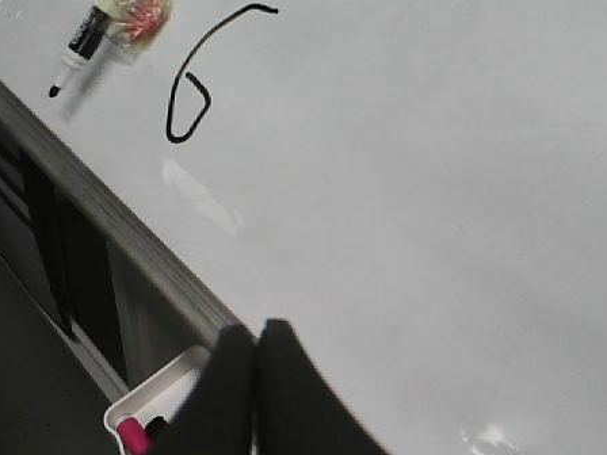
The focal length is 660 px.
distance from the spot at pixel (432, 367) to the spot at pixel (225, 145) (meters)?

0.148 meters

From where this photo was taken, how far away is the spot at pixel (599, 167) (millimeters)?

258 millimeters

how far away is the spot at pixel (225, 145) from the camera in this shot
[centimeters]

33.6 centimeters

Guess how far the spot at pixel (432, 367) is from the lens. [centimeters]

27.1 centimeters

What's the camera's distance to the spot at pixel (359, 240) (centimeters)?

29.4 centimeters

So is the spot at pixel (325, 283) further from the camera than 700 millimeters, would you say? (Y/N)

N

